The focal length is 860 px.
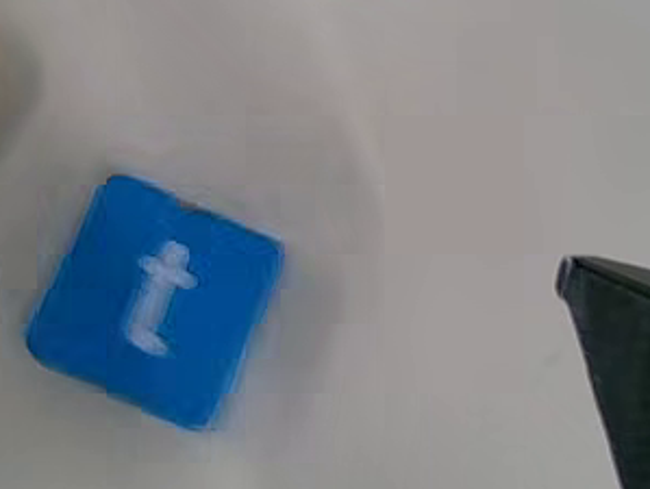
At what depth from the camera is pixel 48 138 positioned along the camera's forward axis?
0.517 feet

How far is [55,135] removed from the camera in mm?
158

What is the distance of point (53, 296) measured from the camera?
0.444 ft

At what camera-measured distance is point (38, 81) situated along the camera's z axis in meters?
0.161

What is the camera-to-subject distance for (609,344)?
0.325 feet

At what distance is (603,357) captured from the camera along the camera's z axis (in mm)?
101

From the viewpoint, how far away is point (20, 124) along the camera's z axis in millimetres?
157
